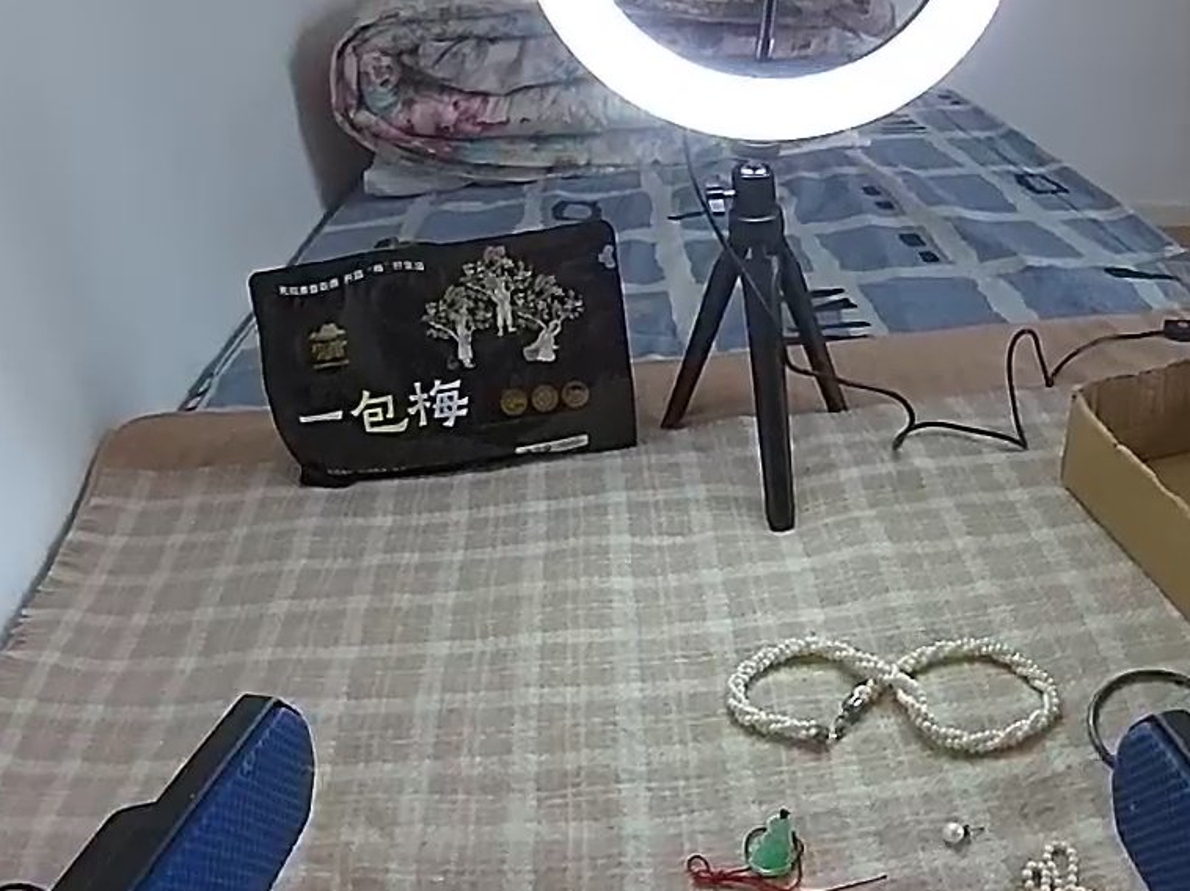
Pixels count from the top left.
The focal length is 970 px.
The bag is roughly 147 millimeters across.
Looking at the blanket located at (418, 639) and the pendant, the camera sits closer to the pendant.
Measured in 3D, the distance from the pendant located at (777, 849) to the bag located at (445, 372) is 364 millimeters.
